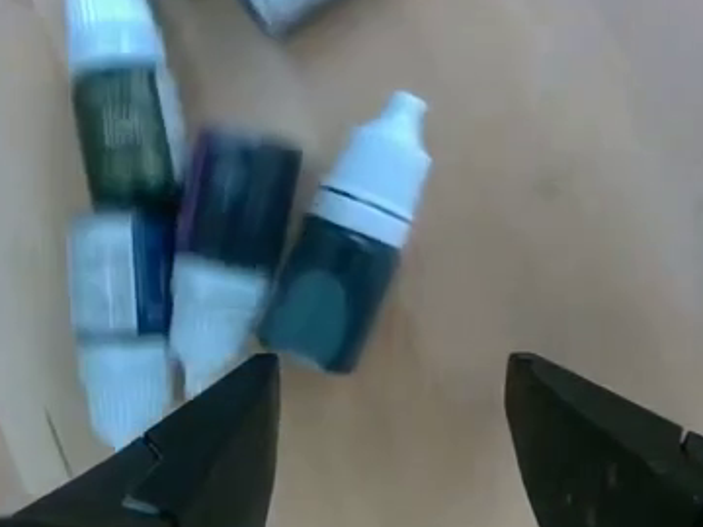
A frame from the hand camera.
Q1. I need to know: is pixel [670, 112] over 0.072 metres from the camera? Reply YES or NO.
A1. YES

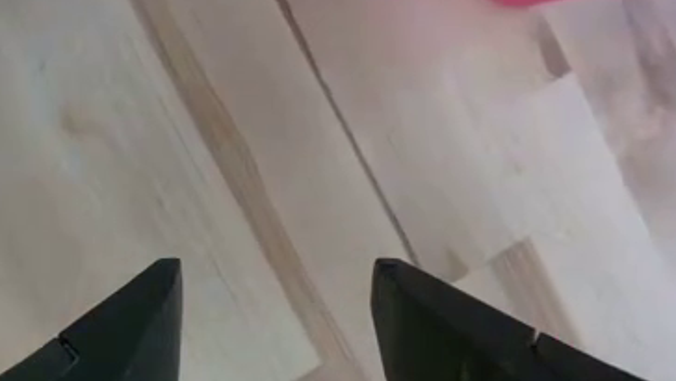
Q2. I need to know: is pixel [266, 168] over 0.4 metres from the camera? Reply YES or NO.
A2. NO

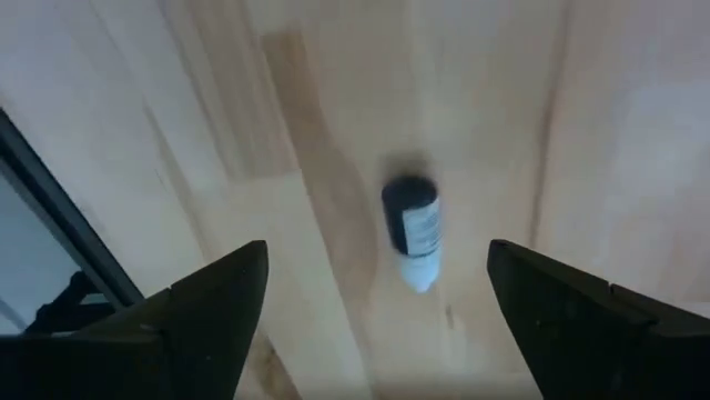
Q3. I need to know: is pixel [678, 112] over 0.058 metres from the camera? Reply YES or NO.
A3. YES

